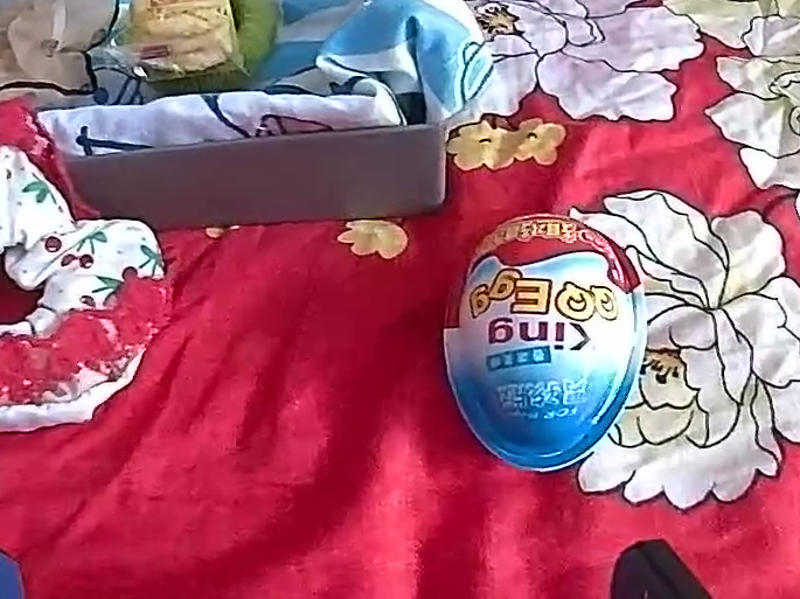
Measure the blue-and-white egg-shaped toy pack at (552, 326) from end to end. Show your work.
Physical size ≈ 6.3 cm
Endpoints: (504, 463), (589, 225)
Size in pixels = √((589 − 504)² + (463 − 225)²) = 253 px
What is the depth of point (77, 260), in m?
0.216
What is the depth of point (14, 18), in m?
0.267
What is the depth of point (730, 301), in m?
0.194
